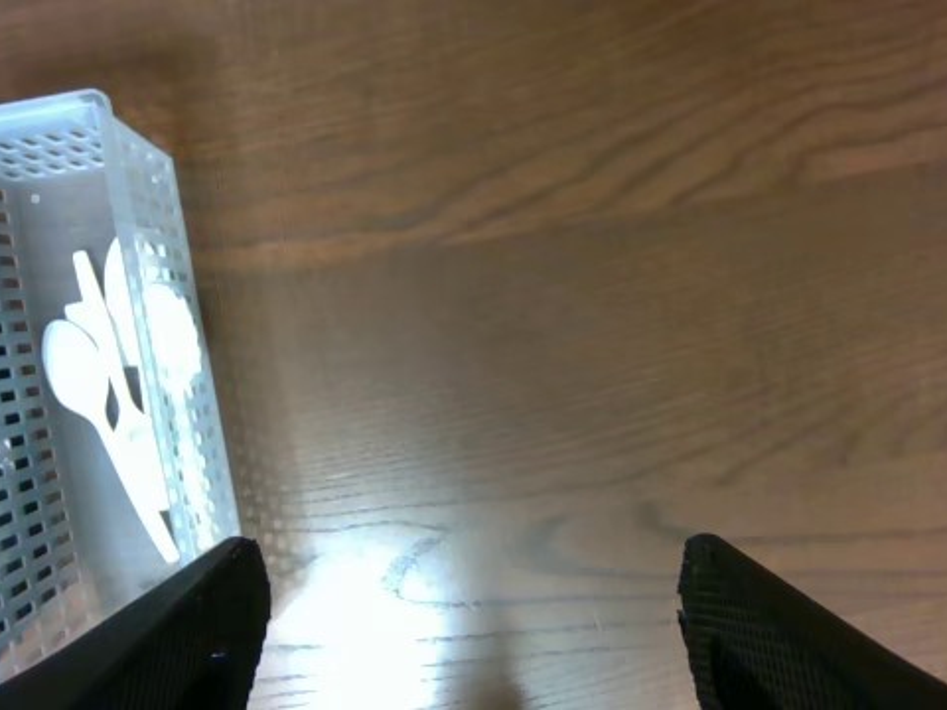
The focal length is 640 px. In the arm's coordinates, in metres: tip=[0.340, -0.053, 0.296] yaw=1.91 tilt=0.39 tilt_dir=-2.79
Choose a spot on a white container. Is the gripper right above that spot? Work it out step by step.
White container: pixel (14, 184)
Going straight down, the gripper lands at: (467, 390)
Offset right in the image ≈ -0.279 m
Offset up in the image ≈ 0.126 m
Image right, in the arm's axes = (cos(yaw), sin(yaw)) = (cos(1.91), sin(1.91)) = (-0.333, 0.943)
Image up, in the arm's axes = (-sin(yaw), cos(yaw)) = (-0.943, -0.333)
Move = offset right × image right + offset up × image up = -0.279 × (-0.333, 0.943) + 0.126 × (-0.943, -0.333) = (-0.026, -0.305) m
Goal = tip + move = (0.340, -0.053) + (-0.026, -0.305) = (0.314, -0.358) m
Length of the move = √((-0.026)² + (-0.305)²) = 0.306 m
Lined up (within 0.02 m)? 0.306 ≥ 0.02, so no
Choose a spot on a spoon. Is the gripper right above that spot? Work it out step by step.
Spoon: pixel (70, 354)
Going straight down, the gripper lands at: (467, 390)
Offset right in the image ≈ -0.247 m
Offset up in the image ≈ 0.021 m
Image right, in the arm's axes = (cos(yaw), sin(yaw)) = (cos(1.91), sin(1.91)) = (-0.333, 0.943)
Image up, in the arm's axes = (-sin(yaw), cos(yaw)) = (-0.943, -0.333)
Move = offset right × image right + offset up × image up = -0.247 × (-0.333, 0.943) + 0.021 × (-0.943, -0.333) = (0.062, -0.240) m
Goal = tip + move = (0.340, -0.053) + (0.062, -0.240) = (0.402, -0.293) m
Length of the move = √(0.062² + (-0.240)²) = 0.248 m
Lined up (within 0.02 m)? 0.248 ≥ 0.02, so no
